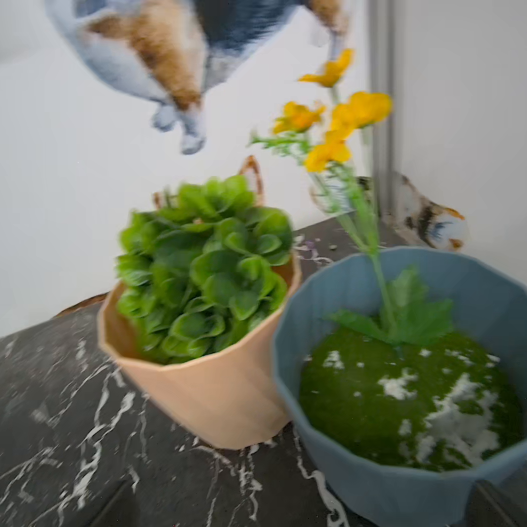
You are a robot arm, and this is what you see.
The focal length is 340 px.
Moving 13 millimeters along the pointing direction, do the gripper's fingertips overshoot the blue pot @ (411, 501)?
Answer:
No.
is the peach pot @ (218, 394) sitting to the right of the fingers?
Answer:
No.
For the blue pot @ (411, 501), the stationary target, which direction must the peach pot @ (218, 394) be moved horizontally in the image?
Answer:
Right.
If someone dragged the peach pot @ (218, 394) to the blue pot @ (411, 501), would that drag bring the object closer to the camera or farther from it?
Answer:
Closer.
